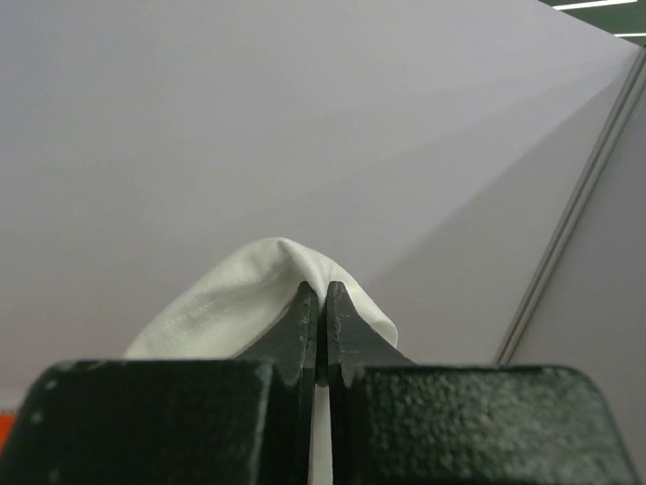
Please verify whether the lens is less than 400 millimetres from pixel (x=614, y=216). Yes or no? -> No.
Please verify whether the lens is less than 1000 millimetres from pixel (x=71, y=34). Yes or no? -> Yes.
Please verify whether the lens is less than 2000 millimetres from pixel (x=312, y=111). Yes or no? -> Yes.
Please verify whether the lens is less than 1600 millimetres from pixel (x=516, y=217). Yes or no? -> Yes.
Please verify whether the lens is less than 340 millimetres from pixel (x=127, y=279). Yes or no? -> No.
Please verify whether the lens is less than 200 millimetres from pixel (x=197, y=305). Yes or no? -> Yes.
